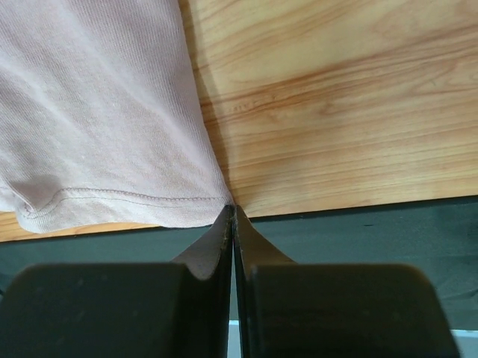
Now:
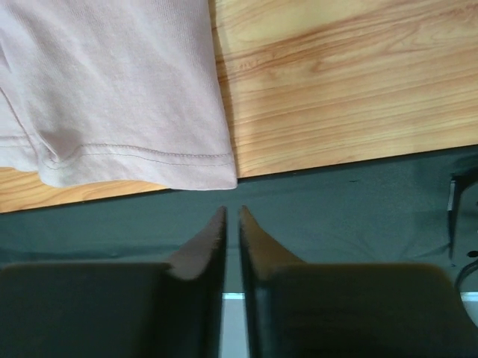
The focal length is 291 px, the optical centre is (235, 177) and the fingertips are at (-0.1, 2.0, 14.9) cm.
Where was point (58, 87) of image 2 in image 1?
[25, 135]
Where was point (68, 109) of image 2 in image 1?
[40, 155]
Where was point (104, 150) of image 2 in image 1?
[87, 194]
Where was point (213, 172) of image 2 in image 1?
[210, 212]
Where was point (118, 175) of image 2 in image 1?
[105, 218]
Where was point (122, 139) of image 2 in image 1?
[105, 183]
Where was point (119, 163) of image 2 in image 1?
[105, 206]
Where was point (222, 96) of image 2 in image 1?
[212, 141]
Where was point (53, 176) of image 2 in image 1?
[32, 224]
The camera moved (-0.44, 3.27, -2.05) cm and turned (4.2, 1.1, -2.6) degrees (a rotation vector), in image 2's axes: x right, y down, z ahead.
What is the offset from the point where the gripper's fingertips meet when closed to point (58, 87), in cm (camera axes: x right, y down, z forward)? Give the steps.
Same point in image 1: (25, 135)
Lens distortion: small
Without the rotation = (25, 135) rotated by (-4.2, -1.1, 2.6) degrees = (20, 147)
Shift in y = 147 - 87 = 60 px
Pixels from centre = 147 - 177 = -30 px
Depth = (focal length × move down - pixels from centre × move ahead) / shift = (291 × 3.27 - (-30) × (-2.05)) / 60 = (951.57 - 61.5) / 60 = 890.07 / 60 = 14.8 cm
Right of the camera ≈ -9.2 cm
Down from the camera ≈ -4.7 cm
From the fingertips = (right, down, depth) - fingertips = (-9.2, -4.7, 14.8) - (-0.1, 2.0, 14.9) = (-9.1, -6.7, -0.1) cm
Between the fingers? no
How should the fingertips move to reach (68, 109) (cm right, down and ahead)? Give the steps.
Same point in image 1: (40, 155)
Lens distortion: small
Without the rotation = (40, 155) rotated by (-4.2, -1.1, 2.6) degrees = (33, 167)
Shift in y = 167 - 109 = 58 px
Pixels from centre = 167 - 177 = -10 px
Depth = (focal length × move down - pixels from centre × move ahead) / shift = (291 × 3.27 - (-10) × (-2.05)) / 58 = (951.57 - 20.5) / 58 = 931.07 / 58 = 16.1 cm
Right of the camera ≈ -9.4 cm
Down from the camera ≈ -3.9 cm
From the fingertips = (right, down, depth) - fingertips = (-9.4, -3.9, 16.1) - (-0.1, 2.0, 14.9) = (-9.3, -5.9, 1.2) cm
Between the fingers? no
